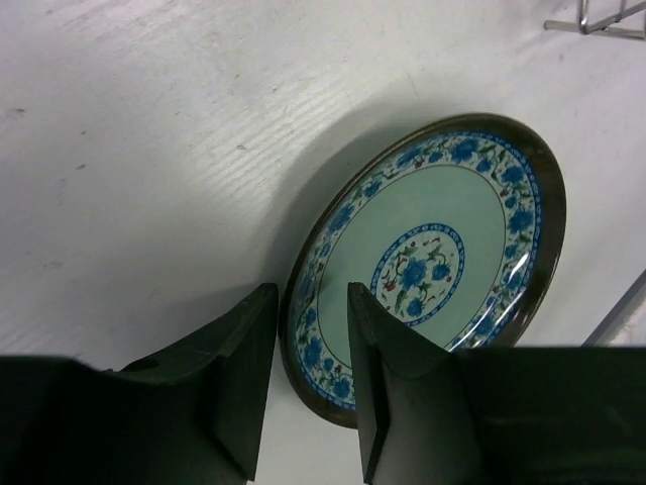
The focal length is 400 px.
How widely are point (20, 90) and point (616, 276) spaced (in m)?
0.428

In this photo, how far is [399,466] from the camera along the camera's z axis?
2.70 inches

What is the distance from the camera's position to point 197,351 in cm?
8.3

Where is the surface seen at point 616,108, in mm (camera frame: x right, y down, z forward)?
(187, -90, 251)

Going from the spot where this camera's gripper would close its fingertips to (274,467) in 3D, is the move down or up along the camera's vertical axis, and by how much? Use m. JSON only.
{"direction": "down", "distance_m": 0.088}

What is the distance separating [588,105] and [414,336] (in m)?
0.222

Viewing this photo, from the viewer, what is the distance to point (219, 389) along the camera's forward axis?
78 millimetres

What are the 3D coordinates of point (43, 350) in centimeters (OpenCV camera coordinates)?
(-8.3, 3.0, 11.5)

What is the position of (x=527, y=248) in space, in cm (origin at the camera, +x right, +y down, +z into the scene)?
(10.8, 0.0, 21.0)

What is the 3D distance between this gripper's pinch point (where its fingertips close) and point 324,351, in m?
0.035

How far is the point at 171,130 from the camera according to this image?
0.374 ft

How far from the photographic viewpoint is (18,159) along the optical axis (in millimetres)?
97

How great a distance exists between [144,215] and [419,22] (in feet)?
0.398

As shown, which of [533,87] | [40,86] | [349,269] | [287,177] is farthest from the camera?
[533,87]

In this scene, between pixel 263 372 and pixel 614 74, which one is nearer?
pixel 263 372

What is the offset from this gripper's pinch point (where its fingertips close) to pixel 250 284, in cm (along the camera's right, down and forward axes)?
(-2.2, -0.3, -0.3)

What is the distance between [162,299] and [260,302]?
0.034 meters

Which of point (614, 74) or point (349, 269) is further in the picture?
point (614, 74)

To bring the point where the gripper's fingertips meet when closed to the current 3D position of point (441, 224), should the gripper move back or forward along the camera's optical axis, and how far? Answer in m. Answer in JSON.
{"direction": "forward", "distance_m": 0.027}

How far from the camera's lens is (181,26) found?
0.107 meters

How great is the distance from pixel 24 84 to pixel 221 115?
0.048 metres

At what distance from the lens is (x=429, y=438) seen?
0.167ft

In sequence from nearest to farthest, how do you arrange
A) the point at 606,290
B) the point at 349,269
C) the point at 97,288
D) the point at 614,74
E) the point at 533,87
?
1. the point at 97,288
2. the point at 349,269
3. the point at 533,87
4. the point at 614,74
5. the point at 606,290

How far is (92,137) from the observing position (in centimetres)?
10.4

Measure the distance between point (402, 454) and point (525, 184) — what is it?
16.1 cm

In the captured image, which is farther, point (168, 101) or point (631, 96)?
point (631, 96)

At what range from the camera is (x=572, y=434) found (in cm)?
3.0
